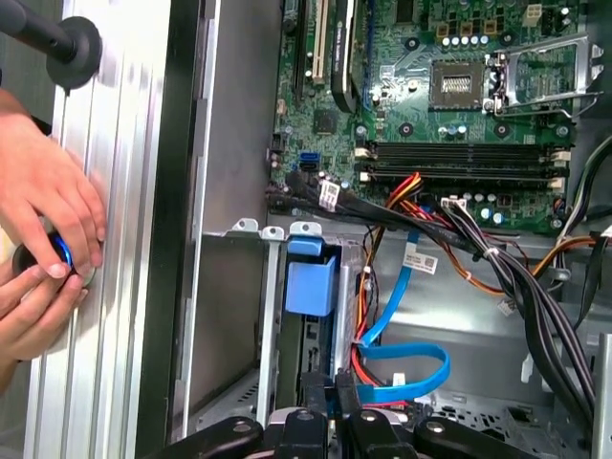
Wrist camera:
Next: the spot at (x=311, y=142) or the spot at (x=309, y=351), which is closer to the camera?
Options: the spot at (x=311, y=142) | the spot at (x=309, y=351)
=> the spot at (x=309, y=351)
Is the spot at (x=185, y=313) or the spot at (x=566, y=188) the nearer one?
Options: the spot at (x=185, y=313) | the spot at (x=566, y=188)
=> the spot at (x=185, y=313)
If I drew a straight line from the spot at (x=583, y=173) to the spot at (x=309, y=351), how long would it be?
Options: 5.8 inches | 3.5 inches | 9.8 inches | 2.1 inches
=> 9.8 inches
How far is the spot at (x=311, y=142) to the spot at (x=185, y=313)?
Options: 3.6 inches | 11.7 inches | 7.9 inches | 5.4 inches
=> 7.9 inches
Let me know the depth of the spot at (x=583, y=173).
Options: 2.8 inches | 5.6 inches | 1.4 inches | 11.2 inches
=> 11.2 inches
